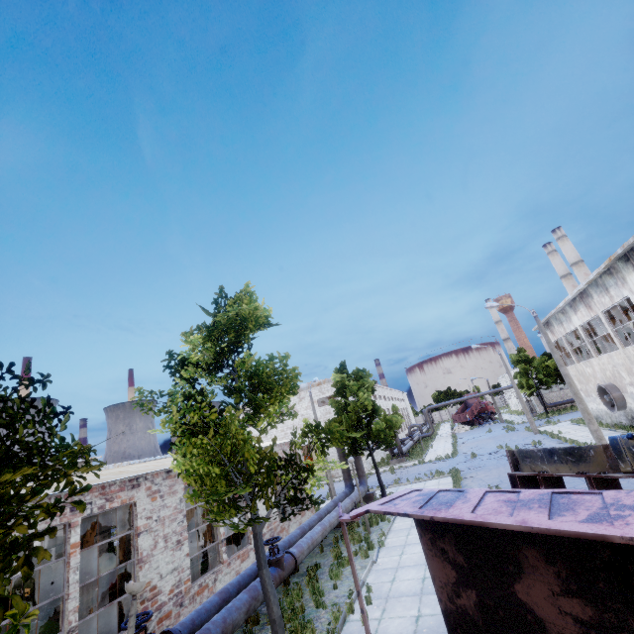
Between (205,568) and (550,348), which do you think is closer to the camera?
(205,568)

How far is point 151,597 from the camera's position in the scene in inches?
377

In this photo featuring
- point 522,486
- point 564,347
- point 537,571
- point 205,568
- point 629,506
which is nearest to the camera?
point 629,506

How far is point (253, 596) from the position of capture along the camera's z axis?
8.84 meters

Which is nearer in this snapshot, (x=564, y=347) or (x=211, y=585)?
(x=211, y=585)

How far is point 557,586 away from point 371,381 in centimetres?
1672

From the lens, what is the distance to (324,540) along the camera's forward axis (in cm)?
1600

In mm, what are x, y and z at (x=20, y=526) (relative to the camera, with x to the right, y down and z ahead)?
(-2119, 1496, 2264)

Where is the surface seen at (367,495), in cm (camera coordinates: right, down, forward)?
(337, 1203, 2133)

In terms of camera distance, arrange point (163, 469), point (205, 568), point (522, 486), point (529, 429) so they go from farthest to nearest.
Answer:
1. point (529, 429)
2. point (205, 568)
3. point (163, 469)
4. point (522, 486)

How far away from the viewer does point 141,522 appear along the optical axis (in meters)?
10.1

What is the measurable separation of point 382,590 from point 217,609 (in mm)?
4904

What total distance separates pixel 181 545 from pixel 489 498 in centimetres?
1075

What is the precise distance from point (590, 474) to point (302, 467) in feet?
24.9

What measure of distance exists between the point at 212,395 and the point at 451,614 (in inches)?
298

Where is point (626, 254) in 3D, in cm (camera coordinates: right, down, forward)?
(1649, -335, 1689)

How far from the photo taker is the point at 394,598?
9.17 metres

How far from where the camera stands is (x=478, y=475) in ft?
69.0

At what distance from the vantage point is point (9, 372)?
13.9 ft

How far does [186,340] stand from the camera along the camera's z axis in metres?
8.55

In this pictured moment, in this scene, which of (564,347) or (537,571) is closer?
(537,571)

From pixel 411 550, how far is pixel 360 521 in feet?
20.1

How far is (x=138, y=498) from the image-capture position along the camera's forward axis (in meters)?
10.3
